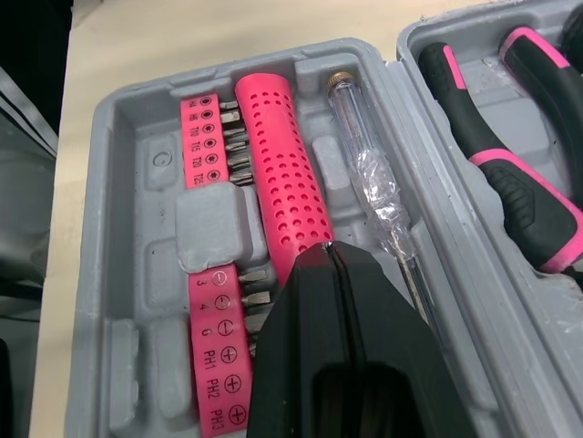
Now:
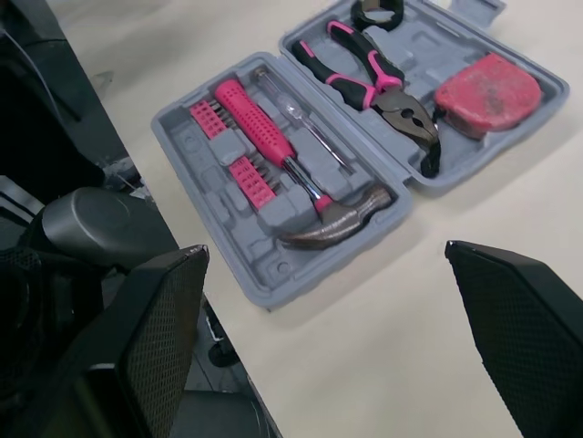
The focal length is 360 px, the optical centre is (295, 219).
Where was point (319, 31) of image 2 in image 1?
[484, 37]
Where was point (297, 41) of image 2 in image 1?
[437, 44]
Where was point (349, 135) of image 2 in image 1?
[497, 335]
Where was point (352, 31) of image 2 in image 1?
[563, 64]
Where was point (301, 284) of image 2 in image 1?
out of view
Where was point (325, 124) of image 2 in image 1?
[443, 267]
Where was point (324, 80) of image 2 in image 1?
[471, 154]
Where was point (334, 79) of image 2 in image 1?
[496, 161]
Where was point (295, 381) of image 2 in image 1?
out of view
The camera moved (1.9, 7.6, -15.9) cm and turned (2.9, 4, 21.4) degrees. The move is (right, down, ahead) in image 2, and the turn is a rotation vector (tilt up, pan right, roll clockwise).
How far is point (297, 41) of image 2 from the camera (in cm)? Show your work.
Match in image 1: (437, 44)
Lens distortion: small
Corrected for the turn = (437, 44) rotated by (-2.9, -4, -21.4) degrees = (340, 35)
Parallax in x = 340 - 297 = 43 px
Pixels from centre = 340 - 295 = 45 px
Depth = (focal length * move right - pixels from centre * move ahead) / parallax = (360 * 1.9 - 45 * (-15.9)) / 43 = (684 - (-715.5)) / 43 = 1399.5 / 43 = 32.5 cm
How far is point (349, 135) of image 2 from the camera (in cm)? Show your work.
Match in image 1: (497, 335)
Lens distortion: small
Corrected for the turn = (497, 335) rotated by (-2.9, -4, -21.4) degrees = (498, 274)
Parallax in x = 498 - 349 = 149 px
Pixels from centre = 498 - 295 = 203 px
Depth = (focal length * move right - pixels from centre * move ahead) / parallax = (360 * 1.9 - 203 * (-15.9)) / 149 = (684 - (-3227.7)) / 149 = 3911.7 / 149 = 26.3 cm
